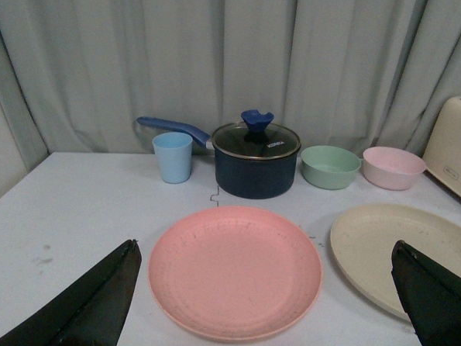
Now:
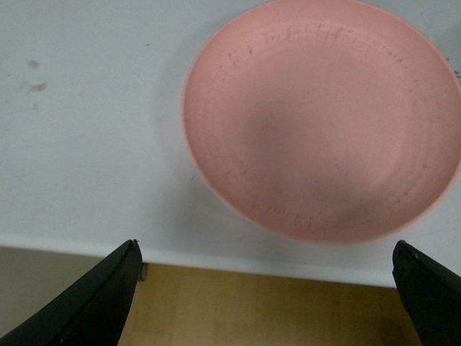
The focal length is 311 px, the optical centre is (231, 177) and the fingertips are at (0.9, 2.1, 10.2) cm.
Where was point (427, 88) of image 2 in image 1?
[301, 251]
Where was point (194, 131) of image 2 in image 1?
[155, 282]
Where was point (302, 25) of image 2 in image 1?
[226, 221]
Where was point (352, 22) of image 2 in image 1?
[255, 219]
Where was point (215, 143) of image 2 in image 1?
[168, 288]
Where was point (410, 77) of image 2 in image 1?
[291, 246]
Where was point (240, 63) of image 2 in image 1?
[188, 242]
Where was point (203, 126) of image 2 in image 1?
[161, 278]
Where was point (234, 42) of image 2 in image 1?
[184, 231]
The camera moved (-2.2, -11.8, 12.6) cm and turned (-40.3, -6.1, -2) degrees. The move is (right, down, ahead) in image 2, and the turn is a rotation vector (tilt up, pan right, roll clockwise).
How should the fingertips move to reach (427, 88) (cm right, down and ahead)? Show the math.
In image 1: (301, 251)
Lens distortion: small
Corrected for the turn = (301, 251) rotated by (40.3, 6.1, 2) degrees = (347, 21)
Parallax in x = 347 - 427 = -80 px
Pixels from centre = 347 - 231 = 116 px
Depth = (focal length × move right - pixels from centre × move ahead) / parallax = (311 × (-2.2) - 116 × 12.6) / (-80) = (-684.2 - 1461.6) / (-80) = -2145.8 / (-80) = 26.8 cm
Right of the camera ≈ 17.1 cm
Down from the camera ≈ -7.7 cm
From the fingertips = (right, down, depth) - fingertips = (17.1, -7.7, 26.8) - (0.9, 2.1, 10.2) = (16.2, -9.8, 16.6) cm
Between the fingers? no
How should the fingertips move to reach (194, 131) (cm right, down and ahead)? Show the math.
In image 1: (155, 282)
Lens distortion: small
Corrected for the turn = (155, 282) rotated by (40.3, 6.1, 2) degrees = (190, 51)
Parallax in y = 51 - 131 = -80 px
Pixels from centre = 51 - 177 = -126 px
Depth = (focal length × move down - pixels from centre × move ahead) / parallax = (311 × (-11.8) - (-126) × 12.6) / (-80) = (-3669.8 - (-1587.6)) / (-80) = -2082.2 / (-80) = 26.0 cm
Right of the camera = (x - centre x) × depth / focal length = (194 - 231) × 26.0 / 311 = -3.1 cm
Down from the camera = (y - centre y) × depth / focal length = (131 - 177) × 26.0 / 311 = -3.8 cm
From the fingertips = (right, down, depth) - fingertips = (-3.1, -3.8, 26.0) - (0.9, 2.1, 10.2) = (-4.0, -5.9, 15.8) cm
Between the fingers? no
